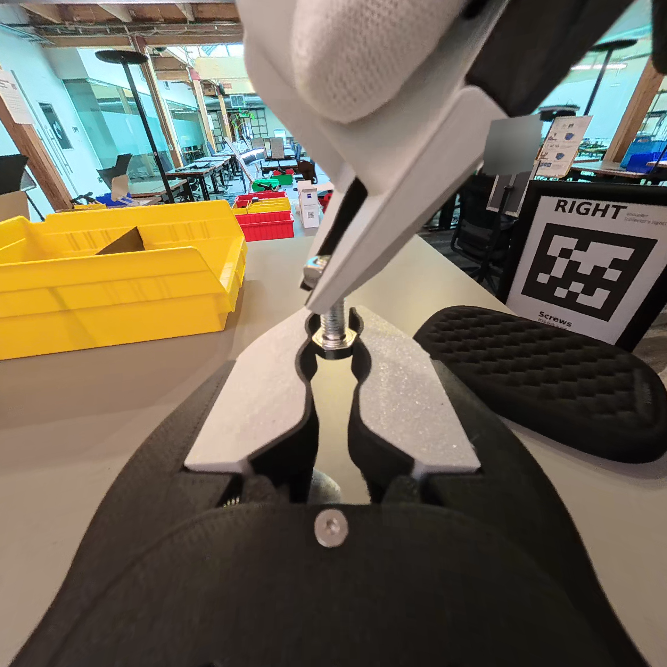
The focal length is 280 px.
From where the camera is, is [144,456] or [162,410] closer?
[144,456]

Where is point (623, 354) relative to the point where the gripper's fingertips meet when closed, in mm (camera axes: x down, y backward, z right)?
(28, -94, 245)

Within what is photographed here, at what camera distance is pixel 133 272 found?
0.838 feet

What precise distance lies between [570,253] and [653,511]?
0.50 meters

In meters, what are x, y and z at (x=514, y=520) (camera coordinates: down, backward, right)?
(0.036, -0.053, 0.034)

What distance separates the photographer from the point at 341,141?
0.213 ft

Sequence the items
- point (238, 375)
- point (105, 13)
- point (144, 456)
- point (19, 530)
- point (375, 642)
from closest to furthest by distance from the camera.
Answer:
1. point (375, 642)
2. point (144, 456)
3. point (238, 375)
4. point (19, 530)
5. point (105, 13)

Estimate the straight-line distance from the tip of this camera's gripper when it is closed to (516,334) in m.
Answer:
0.21

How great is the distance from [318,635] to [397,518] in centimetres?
2.0

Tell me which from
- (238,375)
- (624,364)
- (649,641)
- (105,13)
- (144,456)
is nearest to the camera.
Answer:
(144,456)

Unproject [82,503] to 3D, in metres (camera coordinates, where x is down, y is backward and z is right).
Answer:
(0.106, -0.176, -0.157)

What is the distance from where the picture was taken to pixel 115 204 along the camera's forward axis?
3.00 m

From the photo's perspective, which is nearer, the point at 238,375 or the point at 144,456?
the point at 144,456

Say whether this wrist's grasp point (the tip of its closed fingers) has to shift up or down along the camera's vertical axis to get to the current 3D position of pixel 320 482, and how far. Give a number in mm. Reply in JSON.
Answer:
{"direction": "down", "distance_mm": 105}

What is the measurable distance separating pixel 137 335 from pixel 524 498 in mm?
352

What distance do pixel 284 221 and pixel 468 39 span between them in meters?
1.73

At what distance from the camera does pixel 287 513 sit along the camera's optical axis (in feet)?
0.17

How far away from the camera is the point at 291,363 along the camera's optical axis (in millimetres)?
92

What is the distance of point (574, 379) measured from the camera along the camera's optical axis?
21.8 centimetres

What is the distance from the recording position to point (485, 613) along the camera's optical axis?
1.57 inches

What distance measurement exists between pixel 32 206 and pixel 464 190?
468.8 cm

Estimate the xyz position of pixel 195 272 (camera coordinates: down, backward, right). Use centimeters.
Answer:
(-5.8, -26.6, -13.1)

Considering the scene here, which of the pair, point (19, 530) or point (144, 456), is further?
point (19, 530)

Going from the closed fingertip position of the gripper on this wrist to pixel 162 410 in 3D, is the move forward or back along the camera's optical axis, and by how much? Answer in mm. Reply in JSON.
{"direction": "forward", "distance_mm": 90}

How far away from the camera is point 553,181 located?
0.49 metres

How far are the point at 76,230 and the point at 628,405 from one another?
0.64m

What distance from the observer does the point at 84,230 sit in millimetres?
403
